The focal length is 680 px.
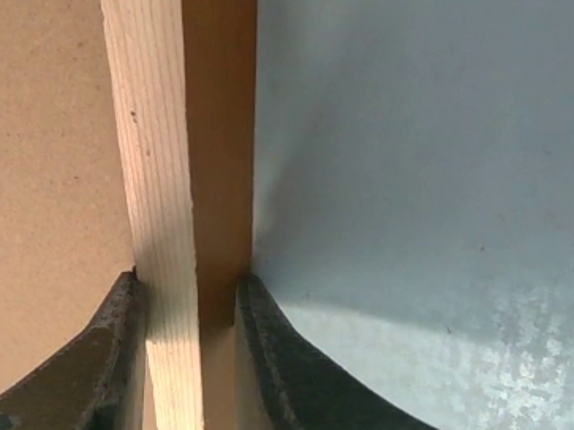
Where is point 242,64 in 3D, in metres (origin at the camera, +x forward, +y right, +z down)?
(0.110, -0.007, -0.025)

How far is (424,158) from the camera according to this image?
109 mm

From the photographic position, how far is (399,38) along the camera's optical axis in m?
0.10

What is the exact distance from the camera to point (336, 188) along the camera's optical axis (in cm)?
12.1

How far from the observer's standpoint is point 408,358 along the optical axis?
136mm

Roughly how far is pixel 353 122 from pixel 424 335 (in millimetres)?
44

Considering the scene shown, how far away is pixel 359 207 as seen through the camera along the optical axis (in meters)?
0.12

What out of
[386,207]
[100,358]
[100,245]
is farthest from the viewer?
[100,245]

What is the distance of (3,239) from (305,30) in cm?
11.7

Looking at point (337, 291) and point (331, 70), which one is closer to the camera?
point (331, 70)

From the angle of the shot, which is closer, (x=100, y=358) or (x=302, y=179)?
(x=100, y=358)

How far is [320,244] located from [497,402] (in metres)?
0.04

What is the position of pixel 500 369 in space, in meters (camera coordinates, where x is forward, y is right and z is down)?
(0.125, 0.037, 0.027)

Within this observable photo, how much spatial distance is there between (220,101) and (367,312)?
2.03 inches

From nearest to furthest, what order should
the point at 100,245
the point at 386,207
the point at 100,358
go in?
the point at 100,358 → the point at 386,207 → the point at 100,245

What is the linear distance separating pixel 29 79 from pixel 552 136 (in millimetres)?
101

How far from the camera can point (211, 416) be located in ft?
0.50

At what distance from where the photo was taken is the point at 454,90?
100 mm

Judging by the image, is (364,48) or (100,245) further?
(100,245)

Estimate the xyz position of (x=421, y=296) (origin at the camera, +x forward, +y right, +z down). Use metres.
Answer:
(0.125, 0.023, 0.014)

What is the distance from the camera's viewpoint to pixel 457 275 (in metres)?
0.12

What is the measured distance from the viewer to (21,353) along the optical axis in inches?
8.49

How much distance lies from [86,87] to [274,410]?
81mm
